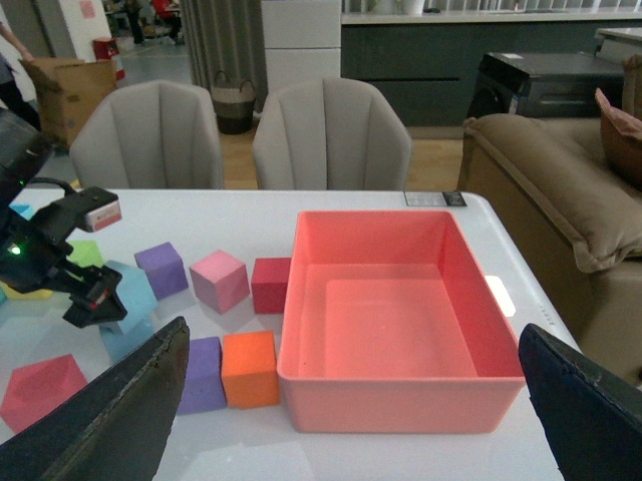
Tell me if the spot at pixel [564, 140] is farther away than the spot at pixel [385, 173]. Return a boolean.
True
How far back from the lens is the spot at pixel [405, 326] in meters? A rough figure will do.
About 0.56 meters.
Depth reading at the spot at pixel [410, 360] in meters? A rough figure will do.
About 0.51 meters.
